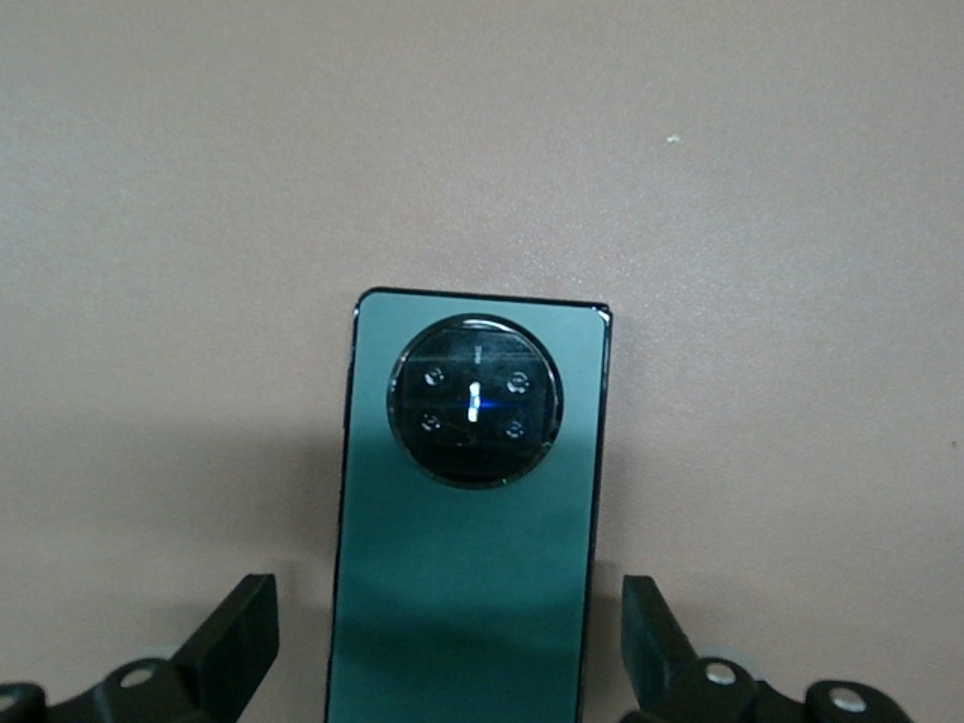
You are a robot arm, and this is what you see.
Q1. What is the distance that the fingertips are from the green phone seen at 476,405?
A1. 2.1 in.

